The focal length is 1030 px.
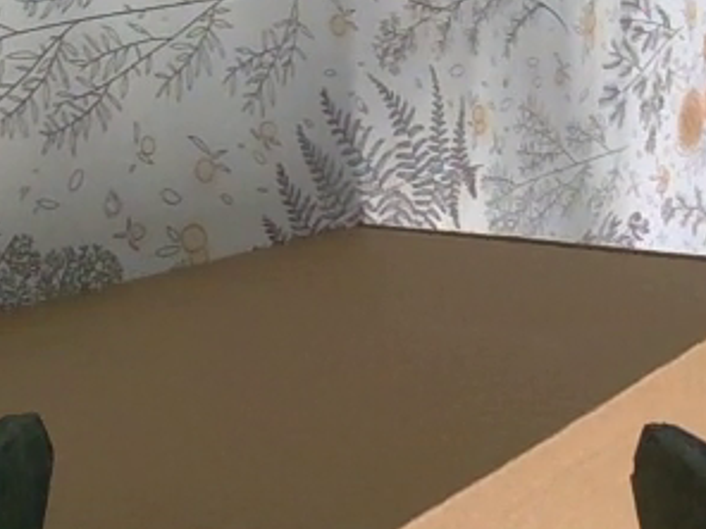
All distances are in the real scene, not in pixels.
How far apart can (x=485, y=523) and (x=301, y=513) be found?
34 millimetres

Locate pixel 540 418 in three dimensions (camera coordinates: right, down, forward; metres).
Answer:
(0.036, 0.030, 0.198)

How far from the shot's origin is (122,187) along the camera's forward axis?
1.096 ft

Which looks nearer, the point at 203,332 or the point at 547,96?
the point at 203,332

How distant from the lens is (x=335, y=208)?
41.6 centimetres

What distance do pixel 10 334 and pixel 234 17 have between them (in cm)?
14.6

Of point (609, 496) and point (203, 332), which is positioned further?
point (203, 332)

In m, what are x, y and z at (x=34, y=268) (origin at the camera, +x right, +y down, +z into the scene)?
(-0.096, 0.001, 0.311)

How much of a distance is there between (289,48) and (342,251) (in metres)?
0.080

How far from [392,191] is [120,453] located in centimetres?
26.9

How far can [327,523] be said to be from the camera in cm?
16.0

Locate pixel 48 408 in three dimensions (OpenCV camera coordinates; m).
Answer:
(-0.063, 0.030, 0.213)

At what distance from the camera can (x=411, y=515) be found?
6.34 inches

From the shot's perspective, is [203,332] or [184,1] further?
[184,1]

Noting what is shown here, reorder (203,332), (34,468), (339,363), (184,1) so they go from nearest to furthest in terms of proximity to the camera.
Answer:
(34,468), (339,363), (203,332), (184,1)

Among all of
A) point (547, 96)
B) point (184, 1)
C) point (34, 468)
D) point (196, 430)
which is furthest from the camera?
point (547, 96)

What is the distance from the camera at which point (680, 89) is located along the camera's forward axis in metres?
0.661

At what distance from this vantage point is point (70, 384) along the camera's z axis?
227mm

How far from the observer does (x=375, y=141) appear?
431mm

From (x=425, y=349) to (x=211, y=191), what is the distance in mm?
143

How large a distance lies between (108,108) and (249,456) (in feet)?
0.571

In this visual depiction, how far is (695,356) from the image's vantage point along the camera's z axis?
0.238 metres

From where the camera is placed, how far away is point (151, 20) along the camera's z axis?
33.5 centimetres
